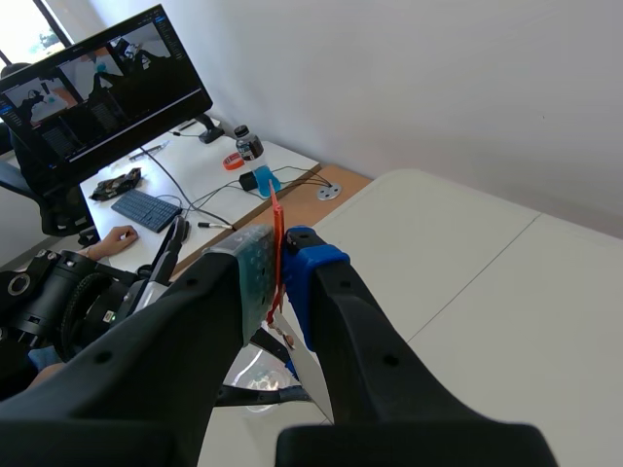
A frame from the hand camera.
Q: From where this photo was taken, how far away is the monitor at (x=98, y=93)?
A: Close to 49.4 inches.
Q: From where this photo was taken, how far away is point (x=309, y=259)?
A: Close to 4.0 inches.
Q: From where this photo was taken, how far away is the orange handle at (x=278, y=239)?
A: Close to 5.0 inches.
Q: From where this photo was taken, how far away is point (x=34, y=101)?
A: Close to 46.3 inches.
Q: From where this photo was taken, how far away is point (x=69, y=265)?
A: Close to 10.6 inches.
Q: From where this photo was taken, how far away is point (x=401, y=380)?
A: Close to 2.4 inches.
